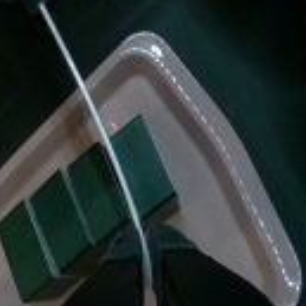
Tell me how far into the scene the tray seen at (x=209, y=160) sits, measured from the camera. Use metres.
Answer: 0.225
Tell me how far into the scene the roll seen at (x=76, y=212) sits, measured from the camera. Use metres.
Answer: 0.193
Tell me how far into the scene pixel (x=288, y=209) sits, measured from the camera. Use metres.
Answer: 0.214
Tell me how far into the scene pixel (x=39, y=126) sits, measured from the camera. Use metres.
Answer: 0.254
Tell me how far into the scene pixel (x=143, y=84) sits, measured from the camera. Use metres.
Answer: 0.245
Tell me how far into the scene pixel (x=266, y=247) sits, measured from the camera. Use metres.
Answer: 0.204
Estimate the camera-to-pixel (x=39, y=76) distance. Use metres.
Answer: 0.262
